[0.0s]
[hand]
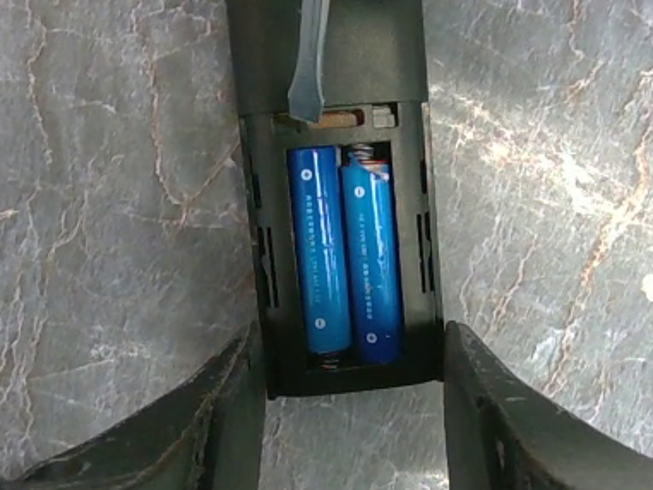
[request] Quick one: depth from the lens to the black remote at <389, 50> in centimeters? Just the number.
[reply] 13.3
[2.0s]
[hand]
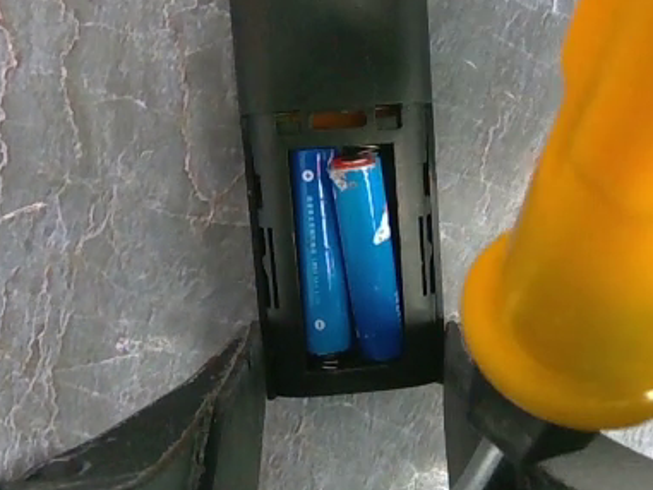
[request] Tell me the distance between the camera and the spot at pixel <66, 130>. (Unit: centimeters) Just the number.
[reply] 14.9
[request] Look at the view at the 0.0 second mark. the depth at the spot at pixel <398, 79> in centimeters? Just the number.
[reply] 13.3
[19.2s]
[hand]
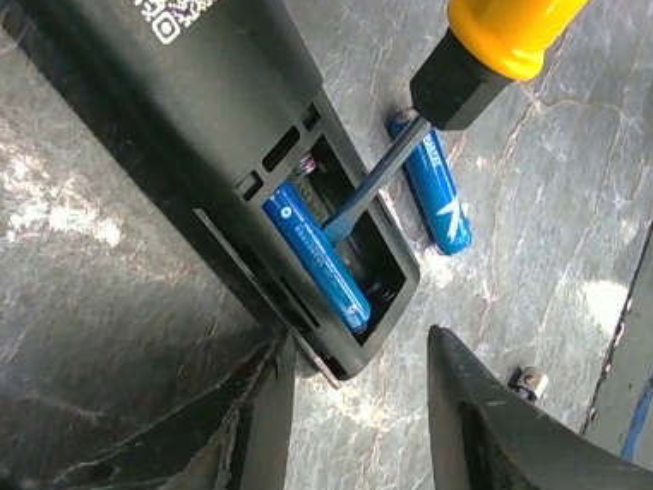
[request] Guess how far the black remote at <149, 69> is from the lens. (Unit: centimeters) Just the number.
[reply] 10.6
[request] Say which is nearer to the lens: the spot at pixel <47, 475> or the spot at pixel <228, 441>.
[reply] spot at pixel <228, 441>
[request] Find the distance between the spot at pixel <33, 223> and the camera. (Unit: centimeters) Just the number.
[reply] 11.0
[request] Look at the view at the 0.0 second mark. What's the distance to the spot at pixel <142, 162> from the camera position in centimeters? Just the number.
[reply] 14.9
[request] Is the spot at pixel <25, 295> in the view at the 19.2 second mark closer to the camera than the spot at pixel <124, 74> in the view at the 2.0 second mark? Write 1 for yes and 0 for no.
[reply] 1
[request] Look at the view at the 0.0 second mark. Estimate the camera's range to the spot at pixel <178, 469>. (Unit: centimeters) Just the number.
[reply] 7.7
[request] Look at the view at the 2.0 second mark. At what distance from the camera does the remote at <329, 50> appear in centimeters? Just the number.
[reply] 13.1
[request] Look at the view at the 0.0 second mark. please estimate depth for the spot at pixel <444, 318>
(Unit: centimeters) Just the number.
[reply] 15.2
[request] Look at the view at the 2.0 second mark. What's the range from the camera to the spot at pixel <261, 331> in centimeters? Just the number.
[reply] 14.3
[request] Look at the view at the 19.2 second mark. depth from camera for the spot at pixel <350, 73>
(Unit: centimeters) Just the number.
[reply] 15.9
